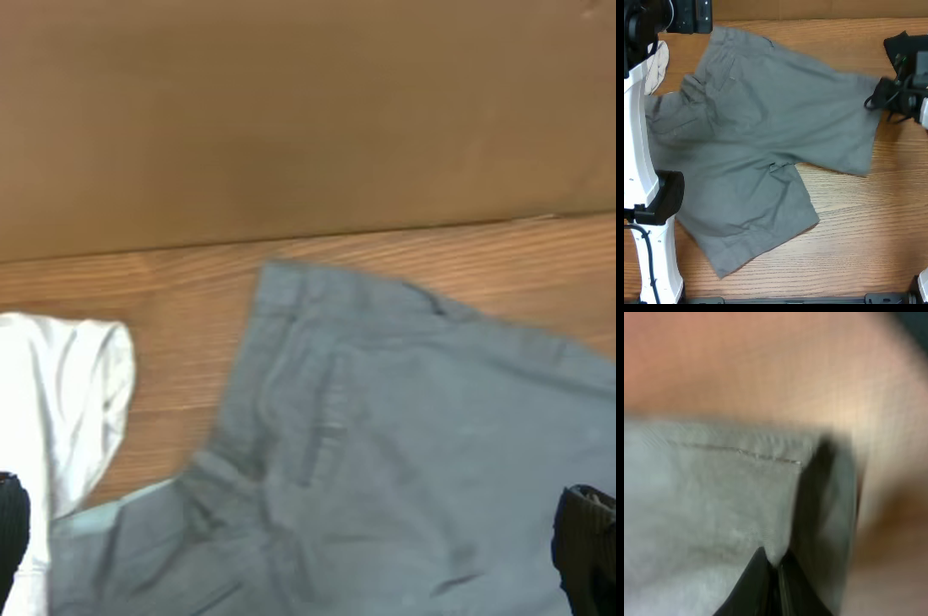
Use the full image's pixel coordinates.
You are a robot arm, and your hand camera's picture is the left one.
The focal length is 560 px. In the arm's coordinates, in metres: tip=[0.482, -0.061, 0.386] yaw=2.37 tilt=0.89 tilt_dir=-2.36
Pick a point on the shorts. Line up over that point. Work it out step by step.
Shorts: at (464, 447)
Where the gripper would land: (278, 553)
Error right in the picture ≈ 0.161 m
Error up in the picture ≈ 0.087 m
Picture right, in the arm's axes = (cos(yaw), sin(yaw)) = (cos(2.37), sin(2.37)) = (-0.717, 0.697)
Picture up, in the arm's axes = (-sin(yaw), cos(yaw)) = (-0.697, -0.717)
Move = error right × picture right + error up × picture up = 0.161 × (-0.717, 0.697) + 0.087 × (-0.697, -0.717) = (-0.176, 0.050) m
Goal = tip + move = (0.482, -0.061) + (-0.176, 0.050) = (0.306, -0.011) m
Length of the move = √((-0.176)² + 0.050²) = 0.183 m
Lined up already (within 0.02 m)? 0.183 ≥ 0.02, so no
